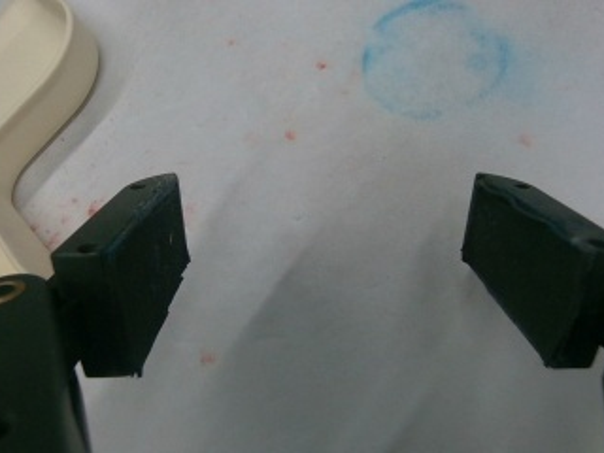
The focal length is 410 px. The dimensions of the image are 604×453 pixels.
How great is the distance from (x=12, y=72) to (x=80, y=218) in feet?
0.32

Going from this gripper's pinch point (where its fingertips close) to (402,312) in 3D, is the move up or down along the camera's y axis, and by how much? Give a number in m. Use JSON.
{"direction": "down", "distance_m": 0.027}

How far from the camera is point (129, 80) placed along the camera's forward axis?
0.17m

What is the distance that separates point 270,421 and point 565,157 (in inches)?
4.21

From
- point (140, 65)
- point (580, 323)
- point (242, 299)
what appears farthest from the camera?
point (140, 65)

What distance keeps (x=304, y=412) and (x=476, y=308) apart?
0.05 meters

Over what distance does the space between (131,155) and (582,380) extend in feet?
0.51

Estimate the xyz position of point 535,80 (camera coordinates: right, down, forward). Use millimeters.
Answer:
(70, -44, 121)

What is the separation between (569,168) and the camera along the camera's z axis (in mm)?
110

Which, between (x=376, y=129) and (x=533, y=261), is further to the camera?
(x=376, y=129)

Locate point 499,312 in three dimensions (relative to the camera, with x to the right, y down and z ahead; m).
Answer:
(0.050, 0.022, 0.102)

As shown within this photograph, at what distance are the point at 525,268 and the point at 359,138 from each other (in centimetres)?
6.9

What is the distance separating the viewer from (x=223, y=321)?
12.2 cm

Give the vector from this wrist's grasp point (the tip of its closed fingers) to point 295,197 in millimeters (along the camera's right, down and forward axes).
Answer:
(-7, -5, 22)

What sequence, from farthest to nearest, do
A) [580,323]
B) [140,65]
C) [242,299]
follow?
[140,65] > [242,299] > [580,323]

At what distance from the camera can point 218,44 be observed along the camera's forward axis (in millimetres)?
163

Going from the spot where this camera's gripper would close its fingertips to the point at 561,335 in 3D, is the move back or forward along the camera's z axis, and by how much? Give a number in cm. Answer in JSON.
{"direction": "back", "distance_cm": 3.9}

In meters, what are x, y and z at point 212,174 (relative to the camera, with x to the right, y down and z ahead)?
(-0.031, -0.018, 0.141)

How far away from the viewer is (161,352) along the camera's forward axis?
124 mm

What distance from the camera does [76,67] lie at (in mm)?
161

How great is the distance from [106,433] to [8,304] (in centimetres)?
6.9

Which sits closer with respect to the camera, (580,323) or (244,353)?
(580,323)

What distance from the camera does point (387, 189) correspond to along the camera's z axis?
12.2 centimetres

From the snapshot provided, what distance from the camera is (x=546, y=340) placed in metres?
0.07

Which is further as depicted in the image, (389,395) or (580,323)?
(389,395)

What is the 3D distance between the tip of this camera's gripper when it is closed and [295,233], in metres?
0.02

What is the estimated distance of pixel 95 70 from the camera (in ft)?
0.56
